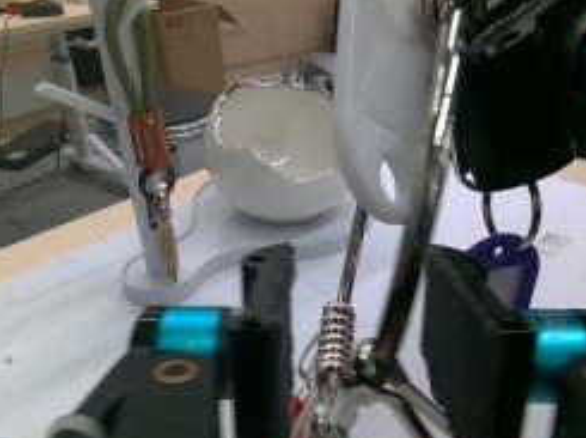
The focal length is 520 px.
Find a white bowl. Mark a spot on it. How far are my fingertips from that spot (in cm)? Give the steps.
Where the fingertips would meet: at (353, 297), depth ≈ 11.4 cm
White bowl: at (269, 137), depth ≈ 47.3 cm
Forward = object depth - fingertip depth = 47.3 - 11.4 = 35.9 cm
Right of the fingertips ≈ -4.6 cm
Down from the fingertips ≈ -12.1 cm
Distance = √(forward² + right² + down²) = √(35.9² + (-4.6)² + (-12.1)²) = 38.2 cm
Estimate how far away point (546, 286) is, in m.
0.401
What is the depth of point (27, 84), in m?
1.761
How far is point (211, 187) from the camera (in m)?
0.504
